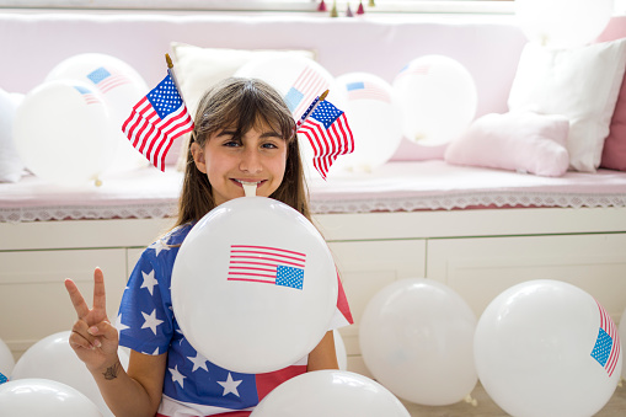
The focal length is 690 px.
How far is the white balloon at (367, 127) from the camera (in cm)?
217.8
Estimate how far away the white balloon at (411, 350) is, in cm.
172.4
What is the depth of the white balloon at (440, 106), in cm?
235.9
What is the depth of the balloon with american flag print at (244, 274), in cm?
83.8
